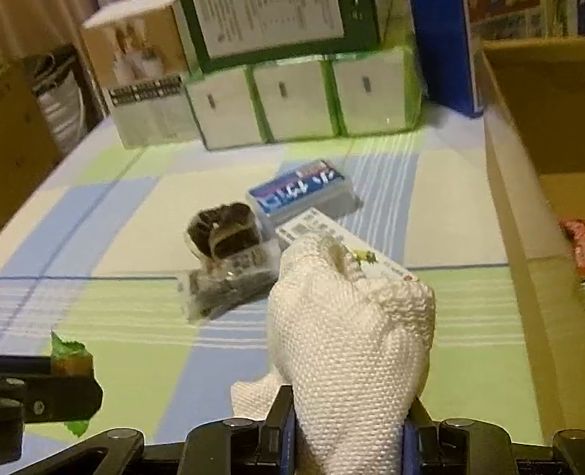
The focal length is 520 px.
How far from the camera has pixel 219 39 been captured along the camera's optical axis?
1.798 feet

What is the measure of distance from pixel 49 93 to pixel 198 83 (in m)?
1.16

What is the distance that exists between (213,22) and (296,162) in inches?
7.08

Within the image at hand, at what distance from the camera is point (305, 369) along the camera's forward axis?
0.12 meters

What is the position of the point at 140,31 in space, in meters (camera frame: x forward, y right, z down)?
(0.590, -0.186, -0.249)

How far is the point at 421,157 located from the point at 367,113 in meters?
0.08

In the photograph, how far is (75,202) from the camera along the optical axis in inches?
24.56

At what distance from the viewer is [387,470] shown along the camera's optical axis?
0.11 m

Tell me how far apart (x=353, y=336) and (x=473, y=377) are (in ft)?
0.71

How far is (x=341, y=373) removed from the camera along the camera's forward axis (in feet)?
0.39

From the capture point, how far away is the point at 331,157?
0.56 metres

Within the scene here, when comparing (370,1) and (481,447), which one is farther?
(370,1)

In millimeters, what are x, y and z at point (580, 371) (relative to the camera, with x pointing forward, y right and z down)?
(168, 104, 48)

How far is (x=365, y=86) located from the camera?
1.772 feet

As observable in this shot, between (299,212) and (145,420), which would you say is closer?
(145,420)

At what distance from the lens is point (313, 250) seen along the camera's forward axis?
0.14 m

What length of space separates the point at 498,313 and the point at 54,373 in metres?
0.28

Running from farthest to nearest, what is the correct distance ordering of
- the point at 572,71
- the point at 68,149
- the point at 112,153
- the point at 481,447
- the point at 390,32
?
the point at 68,149
the point at 112,153
the point at 390,32
the point at 572,71
the point at 481,447

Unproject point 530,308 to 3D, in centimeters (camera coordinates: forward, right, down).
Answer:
(27.5, 13.3, 3.9)

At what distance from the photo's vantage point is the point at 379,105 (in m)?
0.55

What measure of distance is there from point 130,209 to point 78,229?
6.7 centimetres

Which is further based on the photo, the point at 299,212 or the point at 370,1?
the point at 370,1

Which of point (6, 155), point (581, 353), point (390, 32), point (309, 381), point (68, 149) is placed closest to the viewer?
point (309, 381)
